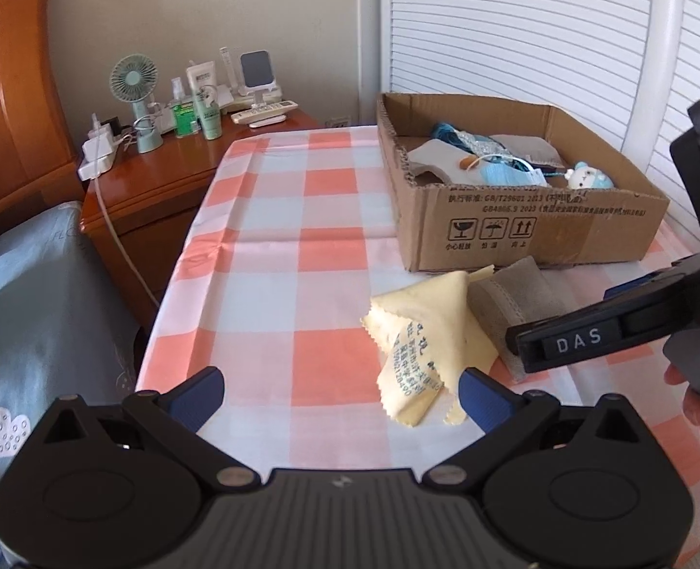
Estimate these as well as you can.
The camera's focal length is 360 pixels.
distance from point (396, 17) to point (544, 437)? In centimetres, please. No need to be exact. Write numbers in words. one hundred five centimetres
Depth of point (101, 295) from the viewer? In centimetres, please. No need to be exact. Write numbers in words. fifty-one centimetres
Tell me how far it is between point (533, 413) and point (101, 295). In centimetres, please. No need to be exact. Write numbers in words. sixty-four centimetres
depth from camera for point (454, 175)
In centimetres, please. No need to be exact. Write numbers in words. thirty-three centimetres
